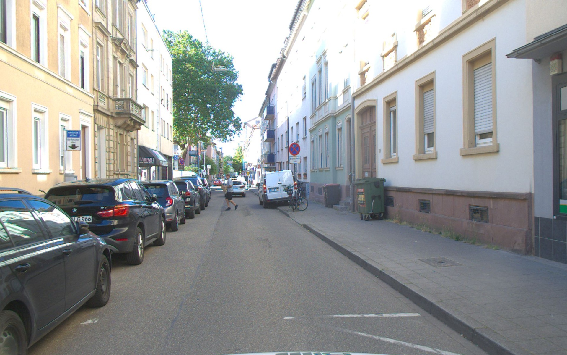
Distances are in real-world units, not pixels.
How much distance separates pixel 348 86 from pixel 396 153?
632cm

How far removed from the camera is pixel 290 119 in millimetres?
42868

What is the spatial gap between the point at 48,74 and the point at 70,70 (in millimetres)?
2545

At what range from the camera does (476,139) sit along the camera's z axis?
10.5 meters

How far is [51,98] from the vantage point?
1705cm

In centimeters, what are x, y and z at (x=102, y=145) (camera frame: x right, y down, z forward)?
(-939, -142, 2409)

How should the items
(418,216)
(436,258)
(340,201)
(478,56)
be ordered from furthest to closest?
(340,201), (418,216), (478,56), (436,258)

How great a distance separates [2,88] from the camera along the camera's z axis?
13.4 meters

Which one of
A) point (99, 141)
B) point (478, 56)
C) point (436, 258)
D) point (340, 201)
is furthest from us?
point (99, 141)

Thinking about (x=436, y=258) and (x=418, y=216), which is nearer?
(x=436, y=258)

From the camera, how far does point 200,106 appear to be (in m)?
63.6

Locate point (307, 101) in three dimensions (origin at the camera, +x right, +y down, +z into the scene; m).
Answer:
(1.37, -4.81, 33.06)

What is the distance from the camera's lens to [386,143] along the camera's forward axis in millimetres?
16249

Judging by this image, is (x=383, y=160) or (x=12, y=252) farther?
(x=383, y=160)

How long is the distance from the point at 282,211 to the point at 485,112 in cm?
1419

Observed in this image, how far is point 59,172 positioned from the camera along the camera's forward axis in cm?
1766

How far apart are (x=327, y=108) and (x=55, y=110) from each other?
13.2m

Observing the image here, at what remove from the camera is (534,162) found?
837 cm

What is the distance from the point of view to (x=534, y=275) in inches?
265

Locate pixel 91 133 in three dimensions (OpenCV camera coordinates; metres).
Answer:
(-8.91, -1.77, 21.64)

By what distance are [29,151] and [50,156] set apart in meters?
1.77

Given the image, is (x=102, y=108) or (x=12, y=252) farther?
(x=102, y=108)

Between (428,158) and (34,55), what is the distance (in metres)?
13.2
